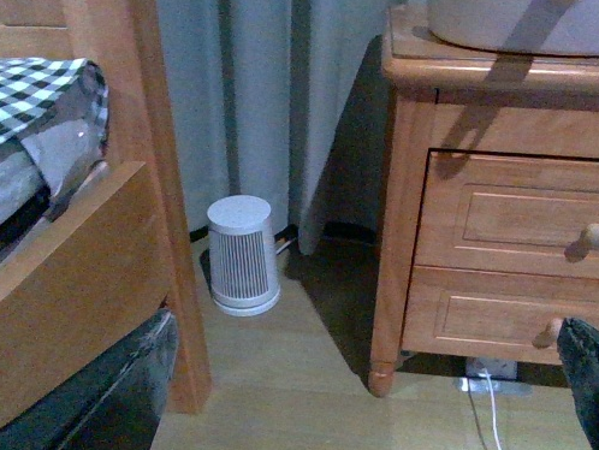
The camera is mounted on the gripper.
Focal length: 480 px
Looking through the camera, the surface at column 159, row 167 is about 47.8 centimetres away.
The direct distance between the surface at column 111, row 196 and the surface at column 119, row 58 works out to 11.8 centimetres.
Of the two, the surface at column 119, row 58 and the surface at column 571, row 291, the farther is the surface at column 571, row 291.
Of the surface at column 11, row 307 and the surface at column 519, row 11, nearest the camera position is the surface at column 11, row 307.
